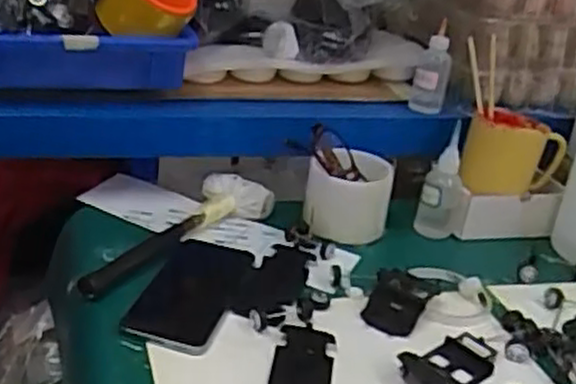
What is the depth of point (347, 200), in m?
0.771
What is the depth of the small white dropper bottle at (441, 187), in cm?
82.5
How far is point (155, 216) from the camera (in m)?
0.722
